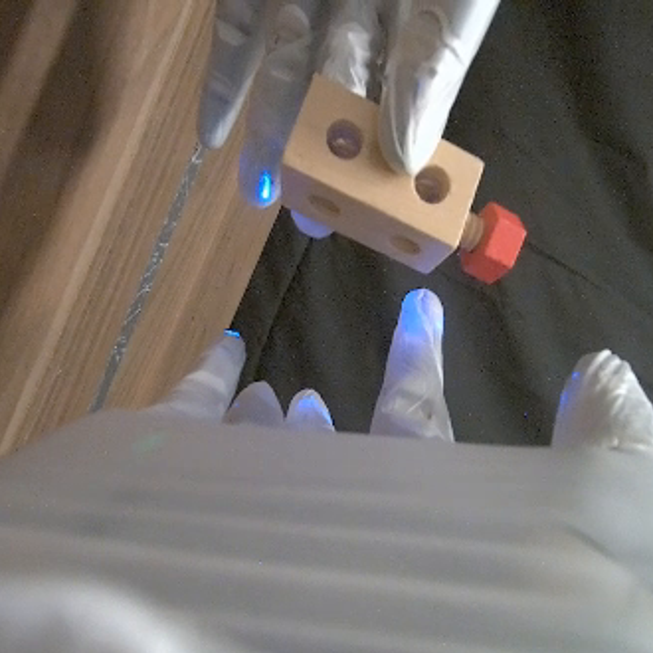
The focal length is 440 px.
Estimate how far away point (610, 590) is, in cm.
5.7
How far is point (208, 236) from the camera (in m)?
0.428
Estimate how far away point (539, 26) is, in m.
0.630
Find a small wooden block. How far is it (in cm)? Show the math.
Pixel: (347, 190)
Edge pixels: (292, 135), (464, 221)
Apparent span = sqrt((464 - 292)^2 + (221 - 135)^2) = 192 px
Physical span: about 6.1 cm
Depth = focal length * physical span / apparent span = 440 * 6.1 / 192 = 14.0 cm
